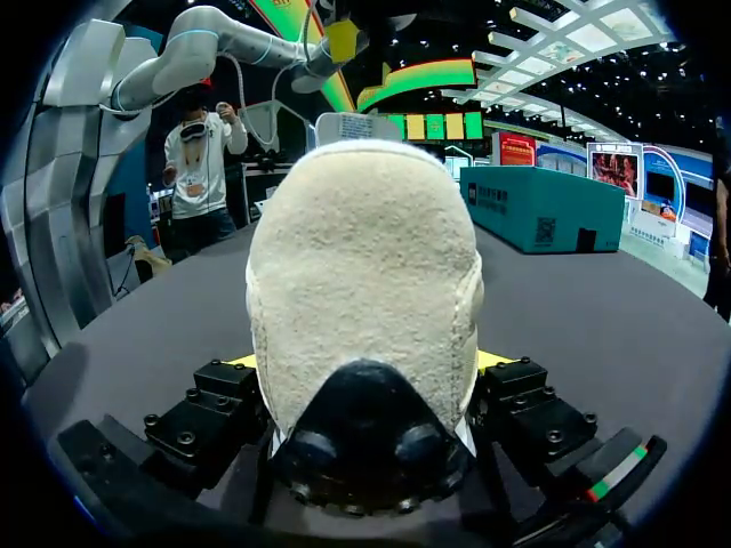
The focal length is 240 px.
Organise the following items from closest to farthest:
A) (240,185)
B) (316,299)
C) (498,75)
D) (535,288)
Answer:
1. (316,299)
2. (535,288)
3. (240,185)
4. (498,75)

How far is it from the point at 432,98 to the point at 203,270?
663.1 cm

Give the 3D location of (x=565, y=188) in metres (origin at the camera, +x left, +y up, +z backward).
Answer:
(-0.318, 0.120, -0.286)

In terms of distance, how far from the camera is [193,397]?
5.5 cm

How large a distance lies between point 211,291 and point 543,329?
35.0 centimetres

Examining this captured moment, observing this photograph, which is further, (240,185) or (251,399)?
(240,185)

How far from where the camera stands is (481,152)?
495.7cm

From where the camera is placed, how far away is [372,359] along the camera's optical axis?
57mm

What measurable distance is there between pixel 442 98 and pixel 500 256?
659.3 cm

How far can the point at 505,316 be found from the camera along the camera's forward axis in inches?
7.29

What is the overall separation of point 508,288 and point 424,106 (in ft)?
21.449

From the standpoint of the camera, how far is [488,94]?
15.681 feet

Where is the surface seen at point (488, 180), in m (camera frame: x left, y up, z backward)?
(-0.249, 0.173, -0.450)

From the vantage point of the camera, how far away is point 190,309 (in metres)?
0.207

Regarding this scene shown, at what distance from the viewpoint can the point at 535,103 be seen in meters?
4.477

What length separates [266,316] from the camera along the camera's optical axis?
0.206ft

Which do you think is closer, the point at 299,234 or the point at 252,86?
the point at 299,234

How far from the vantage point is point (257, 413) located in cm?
7.1

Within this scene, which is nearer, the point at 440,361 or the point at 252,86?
the point at 440,361

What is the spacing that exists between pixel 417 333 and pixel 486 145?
636.5 centimetres

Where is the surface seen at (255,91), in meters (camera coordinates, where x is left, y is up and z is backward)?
(2.374, 3.510, -3.640)

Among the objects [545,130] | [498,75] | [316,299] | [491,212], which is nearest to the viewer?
[316,299]

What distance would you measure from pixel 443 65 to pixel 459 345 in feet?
21.315
